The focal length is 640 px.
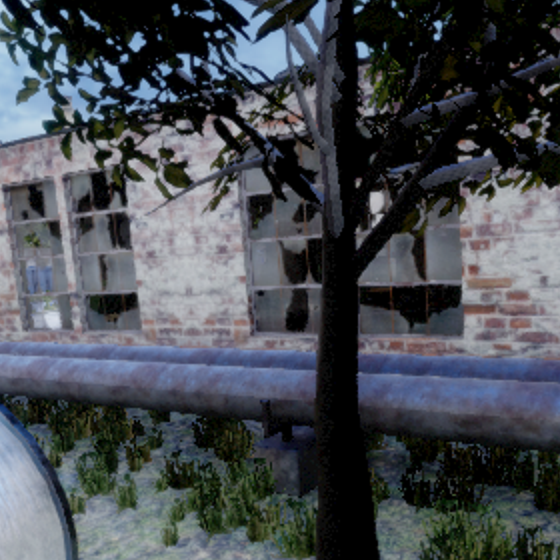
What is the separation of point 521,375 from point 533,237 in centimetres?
265

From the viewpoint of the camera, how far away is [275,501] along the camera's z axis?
6.42 meters

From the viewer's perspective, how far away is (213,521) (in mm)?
5743

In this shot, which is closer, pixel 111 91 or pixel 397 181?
pixel 111 91

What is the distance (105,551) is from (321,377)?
9.63ft

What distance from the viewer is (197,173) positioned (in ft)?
36.7

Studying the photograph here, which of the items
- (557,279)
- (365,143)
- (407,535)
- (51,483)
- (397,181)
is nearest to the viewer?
(51,483)

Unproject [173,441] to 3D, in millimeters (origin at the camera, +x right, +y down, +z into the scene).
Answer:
(-1485, 2293, 8877)

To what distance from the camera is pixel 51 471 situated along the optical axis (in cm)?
351

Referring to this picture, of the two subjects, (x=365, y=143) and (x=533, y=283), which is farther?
(x=365, y=143)

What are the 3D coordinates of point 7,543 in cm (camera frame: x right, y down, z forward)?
(-134, 131, 311)

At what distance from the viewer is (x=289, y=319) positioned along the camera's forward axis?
14.0 m

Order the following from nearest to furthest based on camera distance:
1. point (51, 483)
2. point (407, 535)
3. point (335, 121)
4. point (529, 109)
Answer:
point (51, 483)
point (335, 121)
point (529, 109)
point (407, 535)

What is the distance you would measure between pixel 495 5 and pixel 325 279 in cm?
187

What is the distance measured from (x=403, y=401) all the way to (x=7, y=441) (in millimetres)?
3455

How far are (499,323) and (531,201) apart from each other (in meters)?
1.63

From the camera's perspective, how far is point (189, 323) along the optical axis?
1160 centimetres

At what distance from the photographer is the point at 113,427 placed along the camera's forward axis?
8684 mm

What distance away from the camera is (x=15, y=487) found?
3294 millimetres

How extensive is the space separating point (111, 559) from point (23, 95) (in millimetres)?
3902

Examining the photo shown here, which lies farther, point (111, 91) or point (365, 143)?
point (365, 143)

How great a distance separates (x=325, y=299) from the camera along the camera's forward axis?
14.0ft

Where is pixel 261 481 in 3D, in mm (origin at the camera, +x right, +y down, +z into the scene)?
(-188, 2127, 6538)
